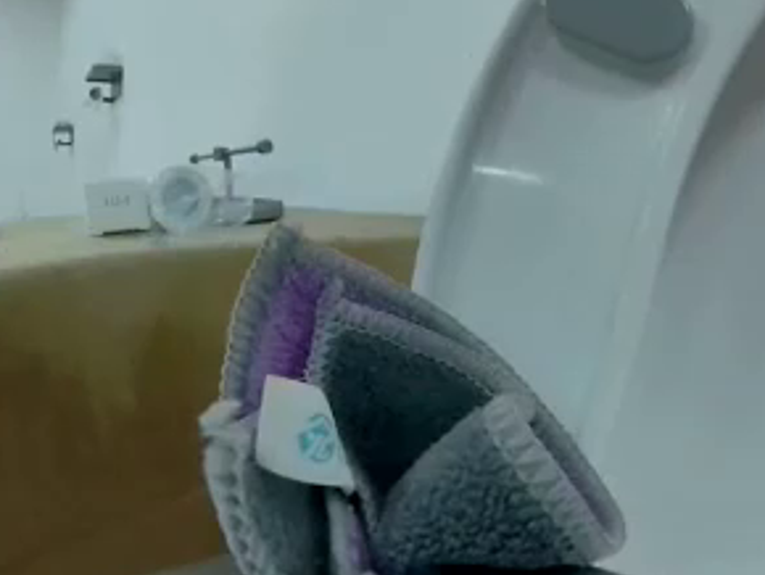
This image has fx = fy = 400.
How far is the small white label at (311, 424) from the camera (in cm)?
8.5
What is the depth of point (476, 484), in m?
0.071
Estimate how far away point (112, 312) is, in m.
0.139
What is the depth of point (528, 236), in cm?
9.2
